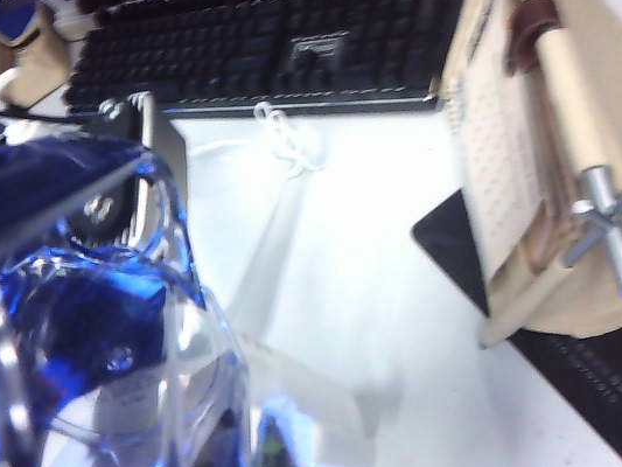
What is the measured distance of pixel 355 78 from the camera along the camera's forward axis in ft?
1.355

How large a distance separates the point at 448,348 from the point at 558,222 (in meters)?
0.137

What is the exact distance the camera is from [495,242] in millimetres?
283

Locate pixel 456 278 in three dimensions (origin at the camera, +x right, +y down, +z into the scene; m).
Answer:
(0.095, 0.029, 0.352)

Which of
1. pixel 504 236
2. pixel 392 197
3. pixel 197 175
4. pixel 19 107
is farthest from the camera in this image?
pixel 19 107

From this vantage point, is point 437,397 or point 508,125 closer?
point 508,125

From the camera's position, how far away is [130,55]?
56.2 cm

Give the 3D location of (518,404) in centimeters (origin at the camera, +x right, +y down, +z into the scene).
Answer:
(11.7, 9.6, 30.8)

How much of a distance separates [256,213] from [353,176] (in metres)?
0.088

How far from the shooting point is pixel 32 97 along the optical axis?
668 millimetres

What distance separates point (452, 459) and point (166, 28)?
47.7 cm

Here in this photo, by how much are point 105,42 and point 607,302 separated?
56.3 cm

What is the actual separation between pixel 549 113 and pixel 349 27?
0.775ft

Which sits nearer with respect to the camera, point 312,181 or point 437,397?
point 437,397

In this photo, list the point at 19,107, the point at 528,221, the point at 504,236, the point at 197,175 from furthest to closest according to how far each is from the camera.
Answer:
the point at 19,107, the point at 197,175, the point at 504,236, the point at 528,221

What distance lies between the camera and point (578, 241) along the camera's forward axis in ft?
0.681

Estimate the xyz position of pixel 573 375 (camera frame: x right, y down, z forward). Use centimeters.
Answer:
(14.5, 7.8, 30.3)

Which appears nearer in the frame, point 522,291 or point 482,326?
point 522,291

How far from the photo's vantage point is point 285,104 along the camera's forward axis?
1.468ft

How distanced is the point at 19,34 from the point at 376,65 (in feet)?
2.105

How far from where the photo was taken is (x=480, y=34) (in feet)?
1.046

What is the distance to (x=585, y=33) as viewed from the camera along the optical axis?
0.253 metres

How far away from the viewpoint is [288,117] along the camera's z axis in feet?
1.554
